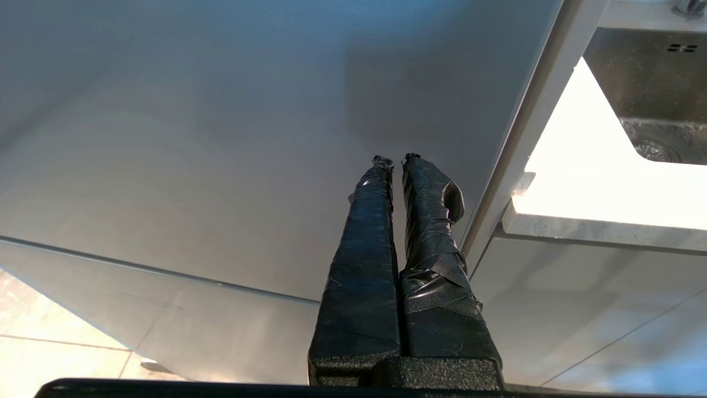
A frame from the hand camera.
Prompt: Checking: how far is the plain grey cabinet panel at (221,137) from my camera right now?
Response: roughly 224 mm

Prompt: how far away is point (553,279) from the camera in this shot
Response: roughly 521 mm

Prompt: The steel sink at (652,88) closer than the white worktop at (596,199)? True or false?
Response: false

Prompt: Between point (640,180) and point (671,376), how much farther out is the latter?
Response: roughly 383 mm

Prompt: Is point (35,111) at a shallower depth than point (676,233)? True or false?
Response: true

